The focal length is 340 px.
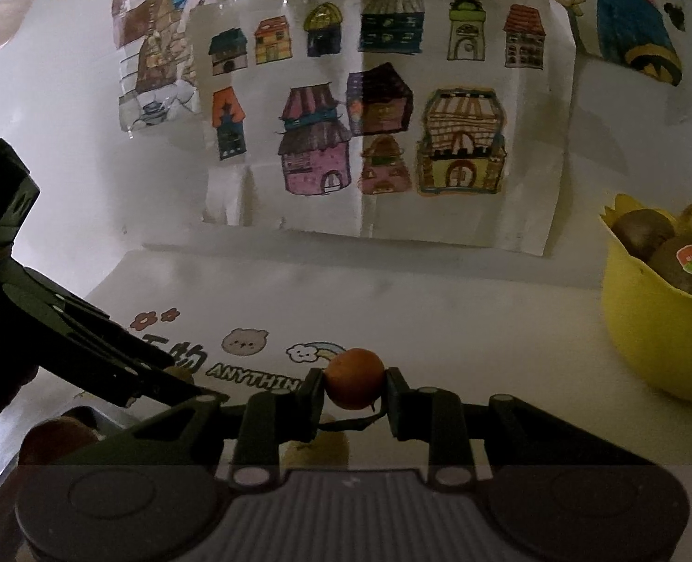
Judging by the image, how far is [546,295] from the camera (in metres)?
0.290

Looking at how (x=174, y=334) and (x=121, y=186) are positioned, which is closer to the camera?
(x=174, y=334)

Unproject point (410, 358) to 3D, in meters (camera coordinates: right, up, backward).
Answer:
(0.047, -0.057, -0.242)

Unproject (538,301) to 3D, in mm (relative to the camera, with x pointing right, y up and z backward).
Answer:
(179, -19, -282)

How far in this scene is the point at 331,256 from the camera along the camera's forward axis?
0.361 metres

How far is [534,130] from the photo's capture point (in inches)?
9.70

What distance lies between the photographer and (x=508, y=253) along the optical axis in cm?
31.3

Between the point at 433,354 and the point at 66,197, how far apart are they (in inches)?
25.44

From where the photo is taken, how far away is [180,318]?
0.302m

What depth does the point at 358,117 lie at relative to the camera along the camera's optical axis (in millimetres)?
282

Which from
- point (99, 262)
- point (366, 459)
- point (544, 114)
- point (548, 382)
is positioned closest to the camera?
point (366, 459)

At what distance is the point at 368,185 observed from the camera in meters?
0.310

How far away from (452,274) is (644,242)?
0.194 m

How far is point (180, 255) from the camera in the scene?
1.350ft

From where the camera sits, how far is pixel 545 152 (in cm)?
25.3

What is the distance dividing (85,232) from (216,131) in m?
0.368

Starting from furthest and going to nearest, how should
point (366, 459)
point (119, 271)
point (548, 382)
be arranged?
1. point (119, 271)
2. point (548, 382)
3. point (366, 459)

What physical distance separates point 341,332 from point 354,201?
5.09 inches

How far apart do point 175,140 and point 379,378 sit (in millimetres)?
377

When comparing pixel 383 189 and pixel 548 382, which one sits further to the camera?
pixel 383 189

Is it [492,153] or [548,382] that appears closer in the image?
[548,382]

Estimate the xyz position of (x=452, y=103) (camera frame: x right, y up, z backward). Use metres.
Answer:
(0.092, 0.155, -0.257)

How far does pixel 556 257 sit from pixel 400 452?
25.2cm
